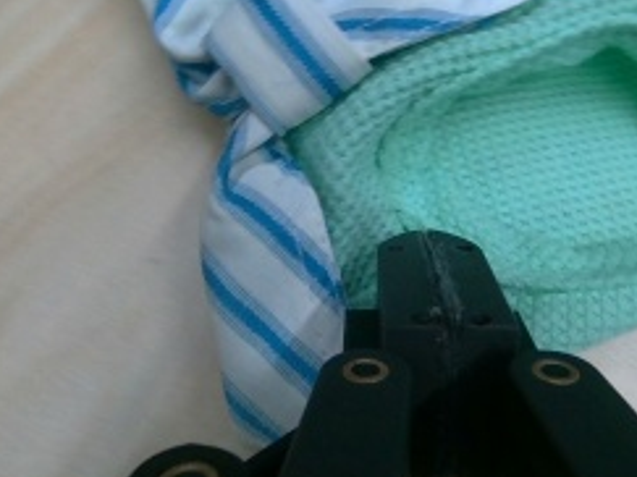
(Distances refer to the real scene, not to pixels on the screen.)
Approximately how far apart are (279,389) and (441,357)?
27mm

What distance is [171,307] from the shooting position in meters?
0.115

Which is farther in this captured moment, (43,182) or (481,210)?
(43,182)

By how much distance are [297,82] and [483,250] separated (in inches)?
1.97

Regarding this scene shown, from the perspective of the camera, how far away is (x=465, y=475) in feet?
0.250

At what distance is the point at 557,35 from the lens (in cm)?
11.3

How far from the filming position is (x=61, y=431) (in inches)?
4.30

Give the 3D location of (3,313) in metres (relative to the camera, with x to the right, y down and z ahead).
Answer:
(-0.060, 0.014, 0.116)

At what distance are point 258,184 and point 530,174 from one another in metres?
0.049

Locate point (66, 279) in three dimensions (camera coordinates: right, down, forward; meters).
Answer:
(-0.049, 0.008, 0.117)

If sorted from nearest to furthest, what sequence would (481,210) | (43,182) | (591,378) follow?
(591,378) < (481,210) < (43,182)

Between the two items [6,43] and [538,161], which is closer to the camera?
[538,161]

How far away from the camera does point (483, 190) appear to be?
101 millimetres

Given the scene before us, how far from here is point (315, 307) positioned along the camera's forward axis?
0.090 meters

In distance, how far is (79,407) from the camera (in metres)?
0.110

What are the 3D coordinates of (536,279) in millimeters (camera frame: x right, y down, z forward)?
(37, 7, 94)

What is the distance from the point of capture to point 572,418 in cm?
6.0

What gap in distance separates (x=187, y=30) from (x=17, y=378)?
7.6 centimetres

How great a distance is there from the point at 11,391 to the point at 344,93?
0.273 feet

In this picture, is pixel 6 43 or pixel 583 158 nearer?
pixel 583 158

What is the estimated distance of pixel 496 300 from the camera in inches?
3.14

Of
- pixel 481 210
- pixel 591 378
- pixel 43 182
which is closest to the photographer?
pixel 591 378

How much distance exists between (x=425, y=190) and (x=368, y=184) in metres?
0.011
